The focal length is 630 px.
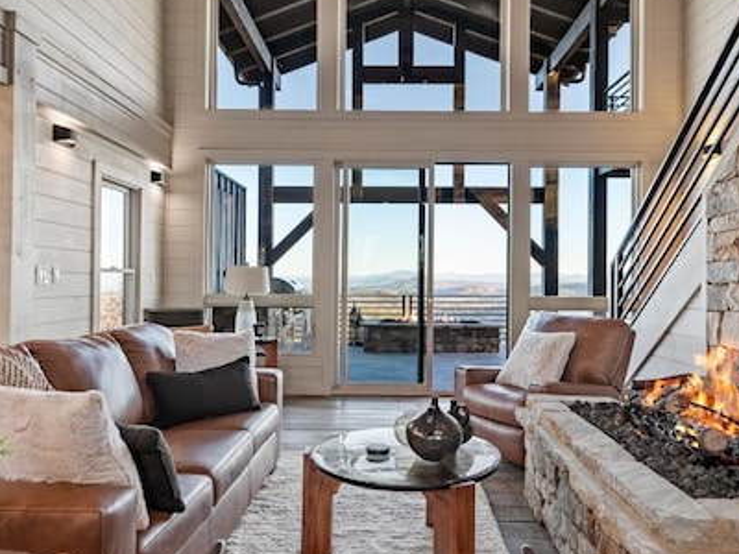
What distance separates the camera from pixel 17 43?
3462mm

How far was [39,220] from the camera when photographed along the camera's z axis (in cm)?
384

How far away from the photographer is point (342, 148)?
630 centimetres

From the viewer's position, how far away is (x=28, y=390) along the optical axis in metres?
2.09

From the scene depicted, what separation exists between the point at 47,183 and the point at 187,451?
7.22ft

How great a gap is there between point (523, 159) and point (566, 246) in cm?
100

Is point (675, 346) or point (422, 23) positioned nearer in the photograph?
point (675, 346)

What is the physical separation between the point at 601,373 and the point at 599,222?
8.81ft

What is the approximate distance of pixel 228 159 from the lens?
6.33 metres

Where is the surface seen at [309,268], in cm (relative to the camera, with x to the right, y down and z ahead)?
(-61, -9, 637)

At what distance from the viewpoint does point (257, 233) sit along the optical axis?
6452mm

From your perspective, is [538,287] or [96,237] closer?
[96,237]

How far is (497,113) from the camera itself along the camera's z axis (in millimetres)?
6249

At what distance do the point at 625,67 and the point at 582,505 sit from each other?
208 inches

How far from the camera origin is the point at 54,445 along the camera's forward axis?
1853mm

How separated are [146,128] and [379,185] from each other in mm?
2283

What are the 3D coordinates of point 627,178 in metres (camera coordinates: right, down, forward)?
(2.63, -1.01, 6.33)

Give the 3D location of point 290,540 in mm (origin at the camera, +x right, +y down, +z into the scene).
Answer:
(-354, 1191, 2835)

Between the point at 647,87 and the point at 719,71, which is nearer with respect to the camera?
the point at 719,71

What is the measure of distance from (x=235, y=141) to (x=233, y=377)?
3445 mm

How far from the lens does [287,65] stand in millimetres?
6469

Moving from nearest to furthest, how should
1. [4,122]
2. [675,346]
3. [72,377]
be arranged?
[72,377] < [4,122] < [675,346]

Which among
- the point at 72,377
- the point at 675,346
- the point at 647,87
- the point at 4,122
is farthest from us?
the point at 647,87
